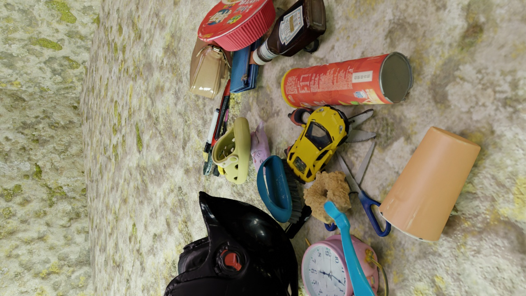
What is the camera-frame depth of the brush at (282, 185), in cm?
69.8
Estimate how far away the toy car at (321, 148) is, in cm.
62.0
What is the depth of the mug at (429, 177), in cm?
45.5
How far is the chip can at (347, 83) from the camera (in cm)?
58.8
